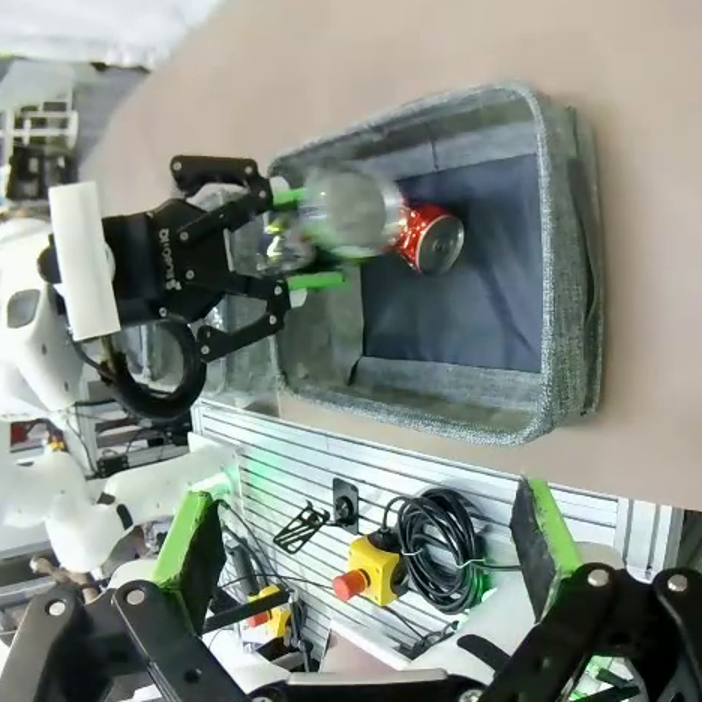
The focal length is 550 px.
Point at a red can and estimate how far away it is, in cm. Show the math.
Pixel: (429, 245)
Edge pixels: (422, 273), (439, 208)
Size in pixels = √((439 − 422)² + (273 − 208)²) = 67 px
Physical size ≈ 5.2 cm
Depth = focal length × physical size / size in pixels = 550 × 5.2 / 67 = 42.7 cm
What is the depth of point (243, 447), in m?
1.046
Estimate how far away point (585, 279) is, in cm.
32.6
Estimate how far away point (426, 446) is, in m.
0.492
